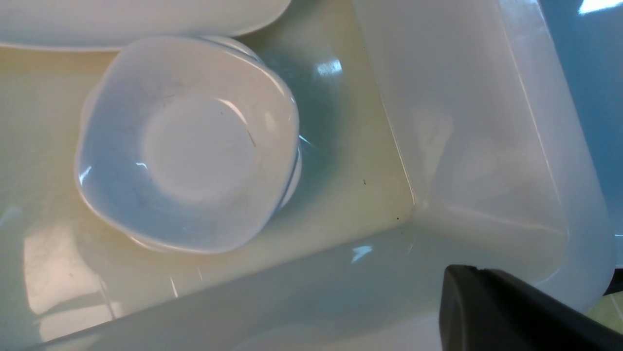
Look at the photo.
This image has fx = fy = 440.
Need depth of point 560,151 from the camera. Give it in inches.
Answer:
6.8 inches.
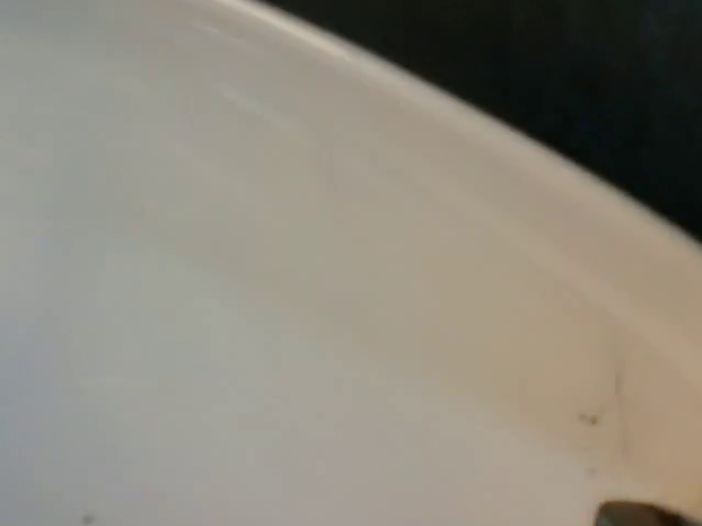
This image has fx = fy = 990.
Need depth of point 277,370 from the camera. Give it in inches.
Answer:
6.7 inches.
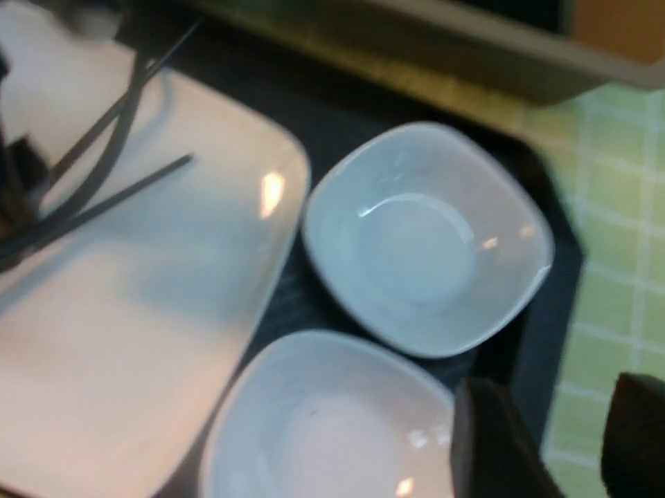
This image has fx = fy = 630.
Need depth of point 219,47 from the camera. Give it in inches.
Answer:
15.4 inches.
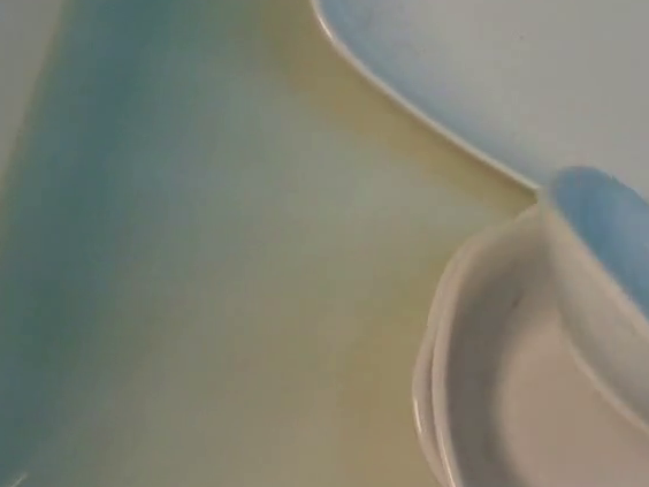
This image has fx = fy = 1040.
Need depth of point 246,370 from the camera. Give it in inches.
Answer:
13.7 inches.
